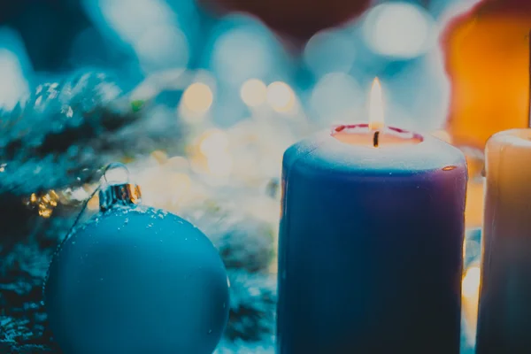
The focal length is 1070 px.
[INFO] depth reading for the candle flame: 38.0 cm.
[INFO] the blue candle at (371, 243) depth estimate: 34.7 cm.
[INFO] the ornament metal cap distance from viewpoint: 38.1 cm.
